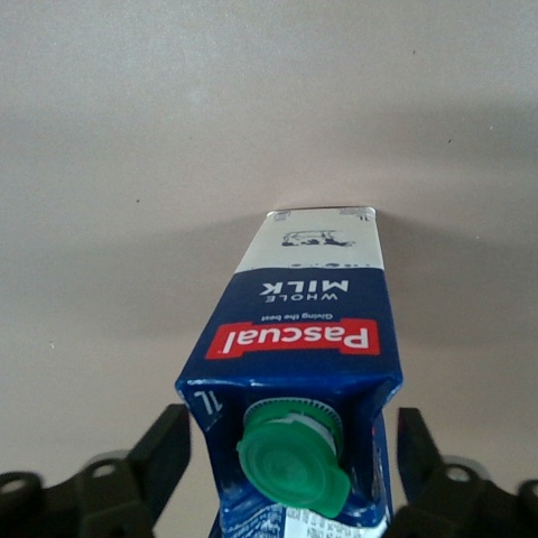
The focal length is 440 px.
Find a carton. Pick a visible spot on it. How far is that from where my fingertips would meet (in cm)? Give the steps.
Where the fingertips would meet: at (293, 438), depth ~ 16.4 cm
Carton: at (306, 315), depth ~ 16.1 cm
Ahead = object depth - fingertip depth = 16.1 - 16.4 = -0.3 cm
Right of the fingertips ~ 0.5 cm
Down from the fingertips ~ -4.7 cm
Total distance = sqrt(ahead**2 + right**2 + down**2) = sqrt((-0.3)**2 + 0.5**2 + (-4.7)**2) = 4.7 cm
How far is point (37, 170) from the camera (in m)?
0.299
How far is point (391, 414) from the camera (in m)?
0.374
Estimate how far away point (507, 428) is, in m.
0.376
